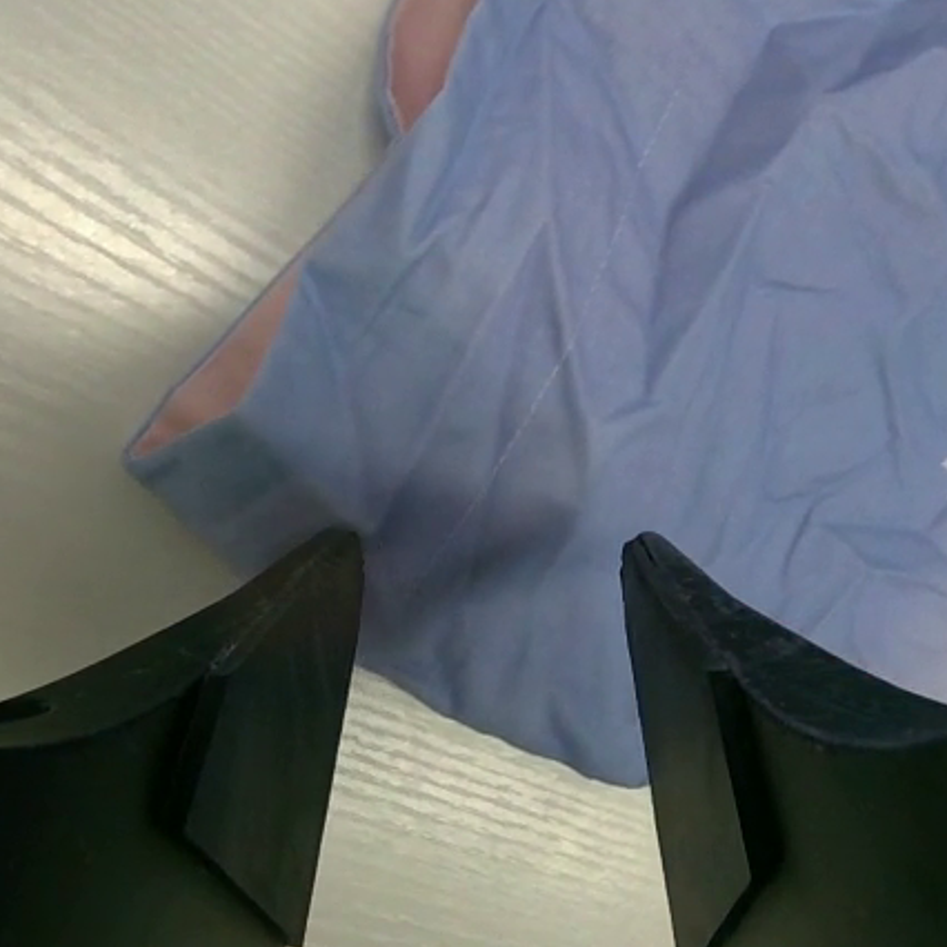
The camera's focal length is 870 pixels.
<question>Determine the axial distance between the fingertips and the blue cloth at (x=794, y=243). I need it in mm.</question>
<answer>Approx. 76 mm</answer>
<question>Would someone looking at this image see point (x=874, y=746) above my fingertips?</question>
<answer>No</answer>
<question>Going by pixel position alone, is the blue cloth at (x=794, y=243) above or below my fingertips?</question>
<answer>Above</answer>
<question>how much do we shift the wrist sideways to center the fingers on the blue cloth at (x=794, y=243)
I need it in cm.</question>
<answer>Right: 6.6 cm</answer>
